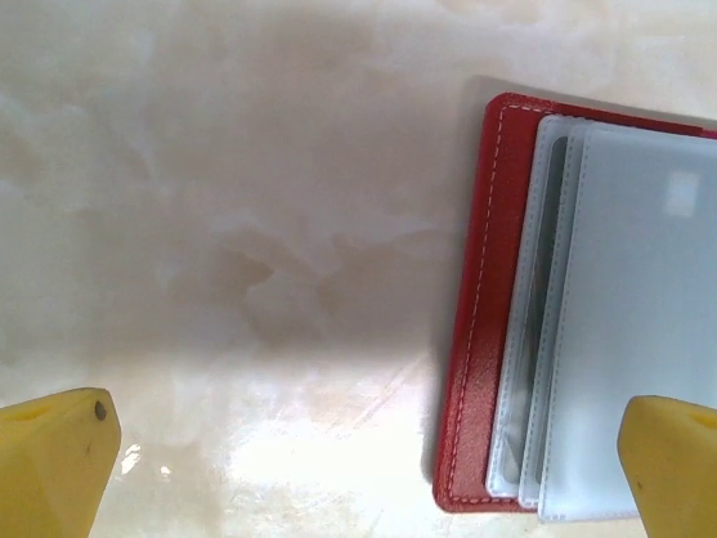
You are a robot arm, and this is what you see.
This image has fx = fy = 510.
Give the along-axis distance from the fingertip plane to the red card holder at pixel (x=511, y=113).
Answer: 5.6 cm
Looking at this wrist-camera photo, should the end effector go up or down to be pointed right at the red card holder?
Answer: up
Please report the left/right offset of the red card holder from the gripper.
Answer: right: 3.5 cm
